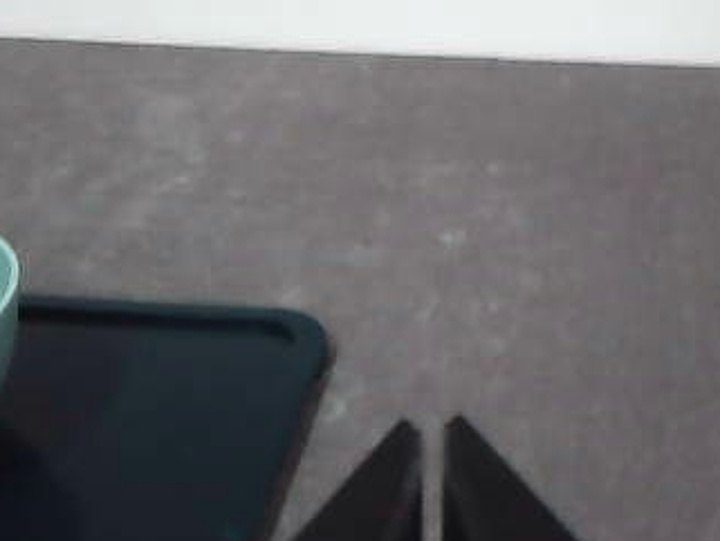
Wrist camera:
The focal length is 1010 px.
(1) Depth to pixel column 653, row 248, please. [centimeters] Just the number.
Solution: 46.3
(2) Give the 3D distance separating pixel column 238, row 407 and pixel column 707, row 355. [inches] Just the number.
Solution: 7.1
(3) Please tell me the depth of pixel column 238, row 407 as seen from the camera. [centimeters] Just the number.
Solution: 36.3
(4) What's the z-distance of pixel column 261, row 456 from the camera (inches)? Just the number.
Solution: 13.3
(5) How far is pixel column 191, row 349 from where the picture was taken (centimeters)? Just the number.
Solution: 39.7
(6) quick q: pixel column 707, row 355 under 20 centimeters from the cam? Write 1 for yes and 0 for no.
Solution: 0
